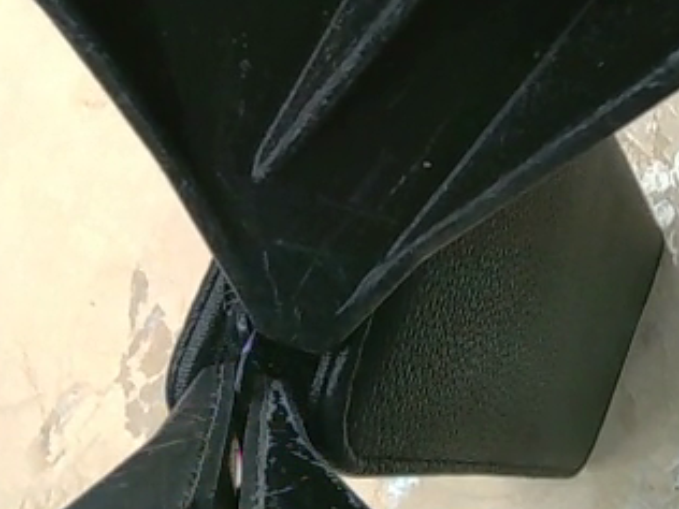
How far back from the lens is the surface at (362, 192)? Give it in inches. 3.9 in
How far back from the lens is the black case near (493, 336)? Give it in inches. 8.1 in
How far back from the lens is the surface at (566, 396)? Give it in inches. 10.7 in
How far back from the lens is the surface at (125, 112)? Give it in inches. 3.5 in
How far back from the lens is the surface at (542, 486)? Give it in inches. 12.7 in
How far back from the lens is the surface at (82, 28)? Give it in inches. 3.1 in
